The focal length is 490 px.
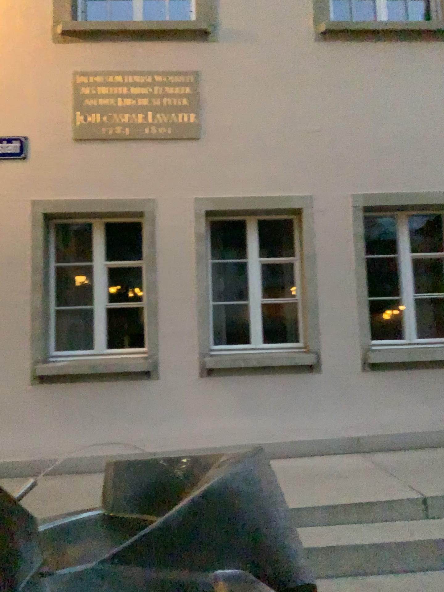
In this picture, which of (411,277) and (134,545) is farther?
(411,277)

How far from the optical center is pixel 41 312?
14.2 feet

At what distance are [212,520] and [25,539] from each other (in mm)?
490

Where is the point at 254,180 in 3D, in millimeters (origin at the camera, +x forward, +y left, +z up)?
(4531, -306, 1003)

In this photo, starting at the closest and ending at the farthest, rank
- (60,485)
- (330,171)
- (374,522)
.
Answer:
(374,522)
(60,485)
(330,171)

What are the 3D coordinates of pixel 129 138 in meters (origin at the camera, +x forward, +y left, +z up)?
(4.51, 0.84, 1.38)

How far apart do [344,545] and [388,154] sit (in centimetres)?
338

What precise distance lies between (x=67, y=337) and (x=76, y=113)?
2.05 m

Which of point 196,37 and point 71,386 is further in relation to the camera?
point 196,37

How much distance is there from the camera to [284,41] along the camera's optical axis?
4.69 metres

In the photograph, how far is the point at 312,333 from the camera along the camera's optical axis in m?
4.41

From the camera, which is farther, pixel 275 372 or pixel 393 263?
pixel 393 263

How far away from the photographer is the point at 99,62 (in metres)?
4.57

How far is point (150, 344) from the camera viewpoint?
4.37m

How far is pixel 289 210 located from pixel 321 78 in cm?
128

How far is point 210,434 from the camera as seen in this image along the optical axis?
425cm

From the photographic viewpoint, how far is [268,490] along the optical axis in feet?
4.20

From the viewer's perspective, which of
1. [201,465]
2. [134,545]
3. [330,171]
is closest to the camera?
[134,545]

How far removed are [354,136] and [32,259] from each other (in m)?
3.14

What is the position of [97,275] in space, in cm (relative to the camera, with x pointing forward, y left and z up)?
(456, 115, 13)

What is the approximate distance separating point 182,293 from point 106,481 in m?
2.72

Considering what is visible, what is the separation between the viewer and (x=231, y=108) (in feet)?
15.1

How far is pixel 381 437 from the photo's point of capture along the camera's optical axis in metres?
4.25
